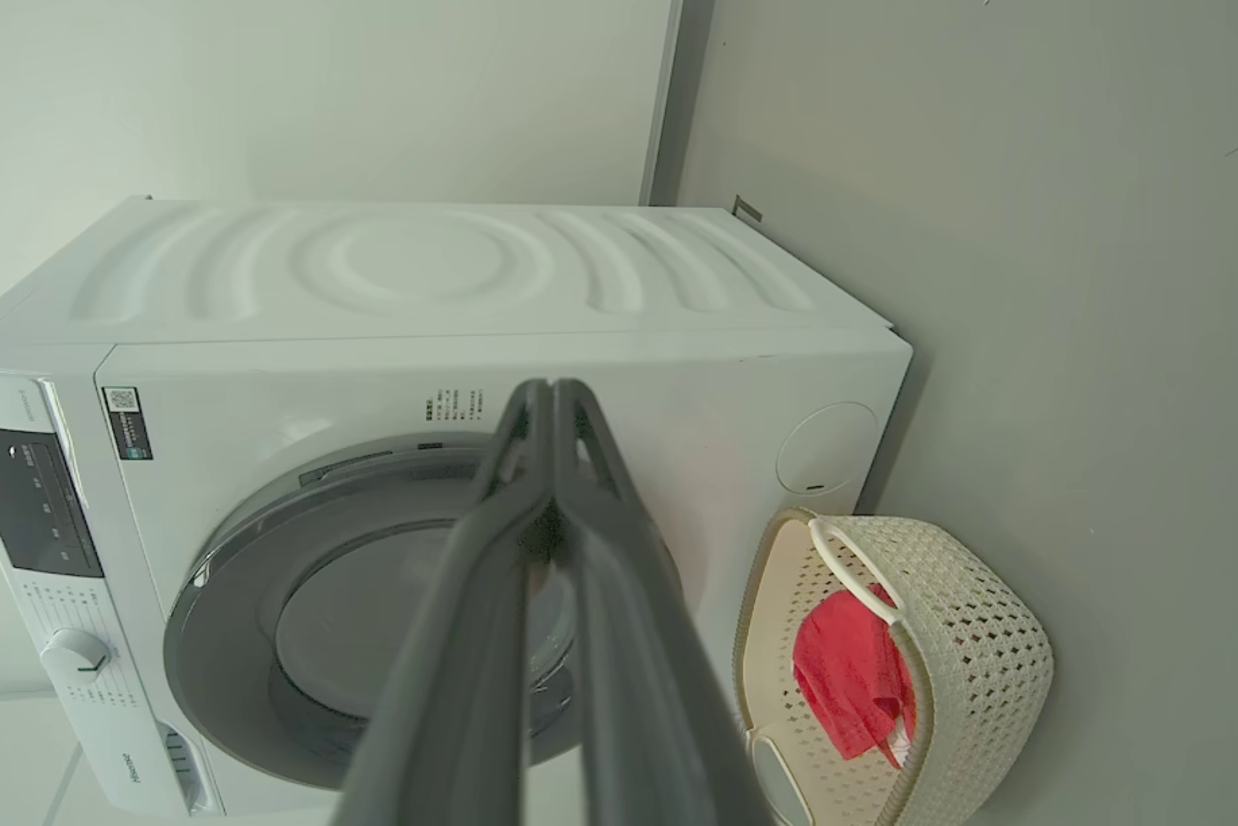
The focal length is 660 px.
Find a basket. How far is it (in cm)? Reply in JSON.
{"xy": [963, 628], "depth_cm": 45.8}
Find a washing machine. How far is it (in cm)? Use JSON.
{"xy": [220, 396], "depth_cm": 49.5}
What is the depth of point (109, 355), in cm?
49.3
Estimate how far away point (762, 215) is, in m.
0.881
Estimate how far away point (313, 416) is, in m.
0.510
